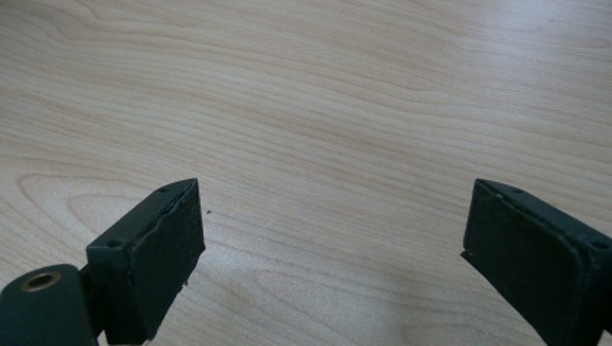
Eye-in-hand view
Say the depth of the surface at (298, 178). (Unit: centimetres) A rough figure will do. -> Around 14 cm.
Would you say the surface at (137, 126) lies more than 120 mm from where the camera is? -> Yes.
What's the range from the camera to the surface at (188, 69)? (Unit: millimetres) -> The camera is 184 mm from the surface at (188, 69).
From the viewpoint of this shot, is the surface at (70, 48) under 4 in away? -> No.
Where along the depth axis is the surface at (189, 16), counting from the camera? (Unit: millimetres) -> I'd estimate 213 mm.
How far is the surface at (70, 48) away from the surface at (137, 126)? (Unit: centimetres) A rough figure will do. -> Straight line: 9 cm.
